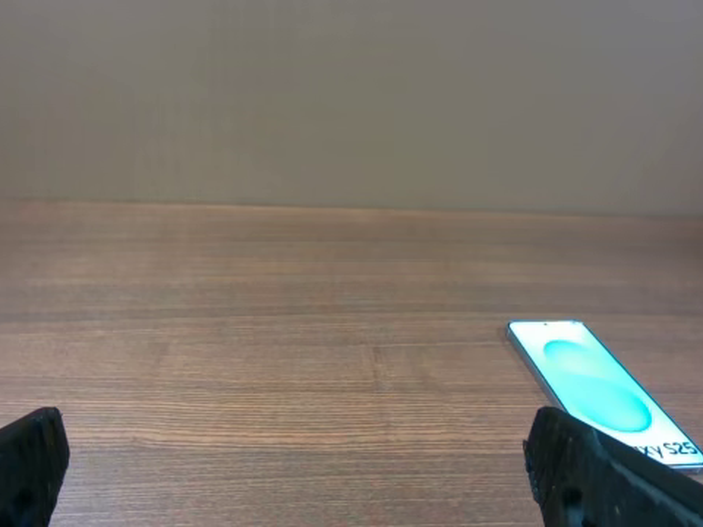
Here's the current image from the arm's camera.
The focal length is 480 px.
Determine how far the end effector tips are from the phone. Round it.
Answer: 34cm
